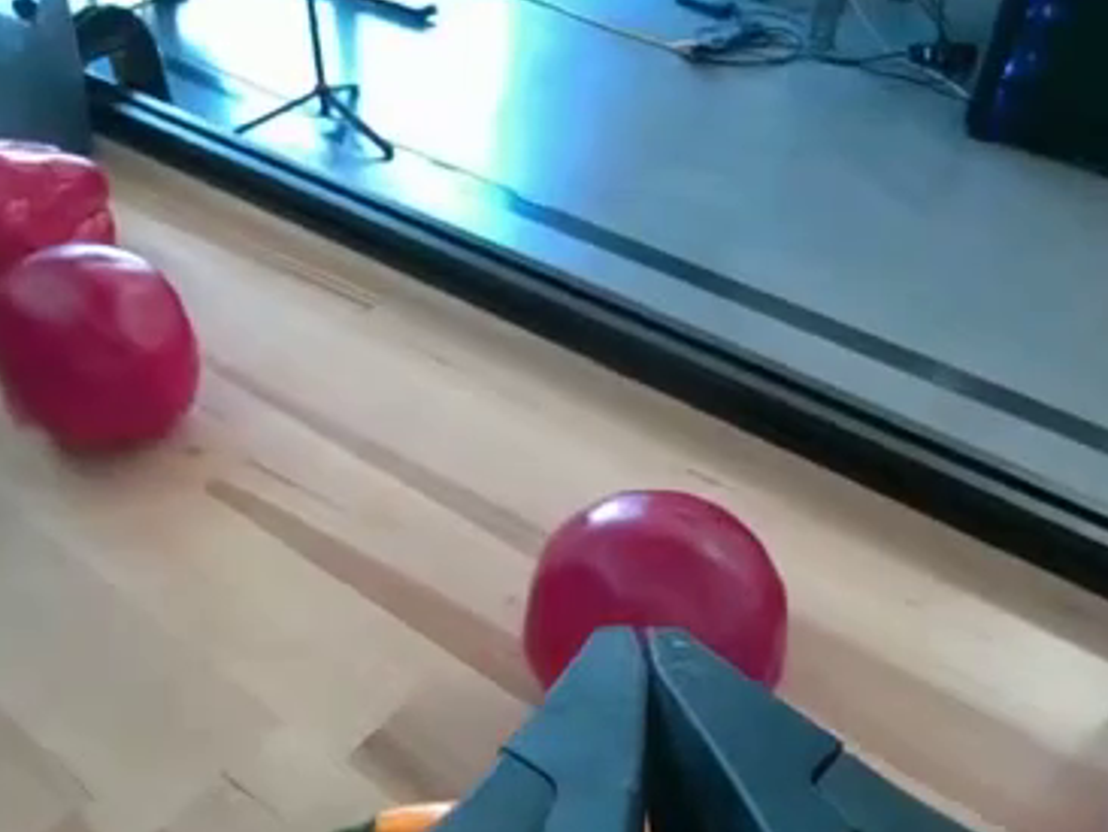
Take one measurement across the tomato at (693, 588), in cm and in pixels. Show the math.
True span ≈ 6.3 cm
Edge pixels: (531, 587), (782, 590)
Span in the image = √((782 − 531)² + (590 − 587)²) = 251 px
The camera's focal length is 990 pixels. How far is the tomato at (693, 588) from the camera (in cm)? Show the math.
Distance = focal length × true span / span in the image = 990 × 6.3 / 251 = 24.8 cm
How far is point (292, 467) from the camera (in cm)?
34.0
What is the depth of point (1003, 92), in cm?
242.9
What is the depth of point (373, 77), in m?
2.742
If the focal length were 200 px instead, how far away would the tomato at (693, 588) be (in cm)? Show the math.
Distance = focal length × true span / span in the image = 200 × 6.3 / 251 = 5.0 cm
